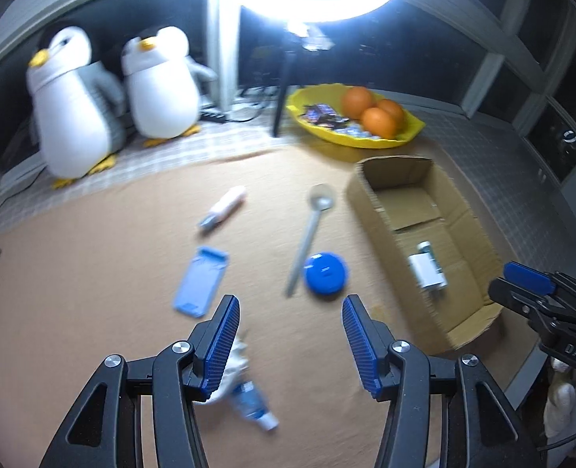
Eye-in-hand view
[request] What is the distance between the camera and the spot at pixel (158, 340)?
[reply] About 217 mm.
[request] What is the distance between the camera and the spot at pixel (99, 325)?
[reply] About 209 mm.
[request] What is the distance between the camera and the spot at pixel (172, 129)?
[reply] About 361 mm.
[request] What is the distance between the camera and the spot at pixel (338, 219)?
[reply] About 328 mm.
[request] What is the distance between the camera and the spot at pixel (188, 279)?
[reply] About 255 mm.
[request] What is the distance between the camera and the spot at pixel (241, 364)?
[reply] About 190 mm.
